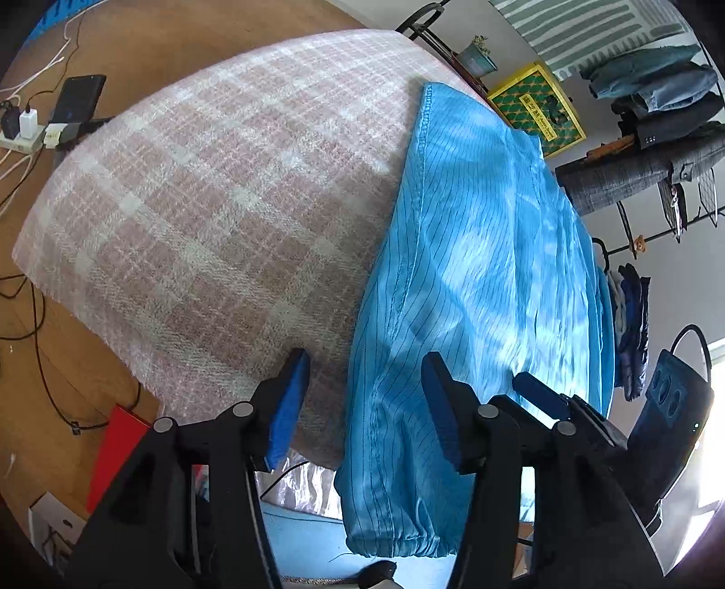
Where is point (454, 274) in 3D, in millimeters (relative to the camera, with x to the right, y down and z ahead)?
(58, -9, 173)

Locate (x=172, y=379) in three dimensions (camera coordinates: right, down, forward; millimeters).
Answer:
(-82, 40, 96)

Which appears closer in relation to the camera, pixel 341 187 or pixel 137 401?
pixel 341 187

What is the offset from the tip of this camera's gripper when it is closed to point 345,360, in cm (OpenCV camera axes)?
(-0.8, 0.0, 0.1)

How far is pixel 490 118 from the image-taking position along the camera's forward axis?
0.33m

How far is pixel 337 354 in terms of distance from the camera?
5.15 inches

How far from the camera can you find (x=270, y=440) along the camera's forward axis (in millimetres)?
66

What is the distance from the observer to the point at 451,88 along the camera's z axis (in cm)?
29.3

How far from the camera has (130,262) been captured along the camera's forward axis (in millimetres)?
91

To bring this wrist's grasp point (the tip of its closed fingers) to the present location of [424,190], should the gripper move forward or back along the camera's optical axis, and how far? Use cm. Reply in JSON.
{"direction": "forward", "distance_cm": 5.8}

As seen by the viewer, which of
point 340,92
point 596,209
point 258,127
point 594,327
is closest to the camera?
point 258,127

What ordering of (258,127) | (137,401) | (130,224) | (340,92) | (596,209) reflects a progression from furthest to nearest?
1. (596,209)
2. (137,401)
3. (340,92)
4. (258,127)
5. (130,224)

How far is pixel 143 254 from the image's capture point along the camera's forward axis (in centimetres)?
9.5

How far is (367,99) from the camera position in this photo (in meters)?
0.21

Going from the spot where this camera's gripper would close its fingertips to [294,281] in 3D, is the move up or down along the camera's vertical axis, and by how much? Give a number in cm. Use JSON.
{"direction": "up", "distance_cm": 3.8}

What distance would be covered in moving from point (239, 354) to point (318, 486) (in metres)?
0.40

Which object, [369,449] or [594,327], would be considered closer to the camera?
[369,449]

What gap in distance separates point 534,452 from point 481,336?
0.12 m

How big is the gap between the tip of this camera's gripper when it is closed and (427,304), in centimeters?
4.8

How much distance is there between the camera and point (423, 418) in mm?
129

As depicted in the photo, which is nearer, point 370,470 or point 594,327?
point 370,470

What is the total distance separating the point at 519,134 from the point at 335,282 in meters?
0.51

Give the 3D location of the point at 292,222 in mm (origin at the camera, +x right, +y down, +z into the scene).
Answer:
(-37, -34, 139)

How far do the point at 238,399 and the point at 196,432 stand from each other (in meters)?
0.04

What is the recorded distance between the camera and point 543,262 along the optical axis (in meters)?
0.28

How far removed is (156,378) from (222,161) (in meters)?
0.11

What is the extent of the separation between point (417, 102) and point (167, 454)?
347mm
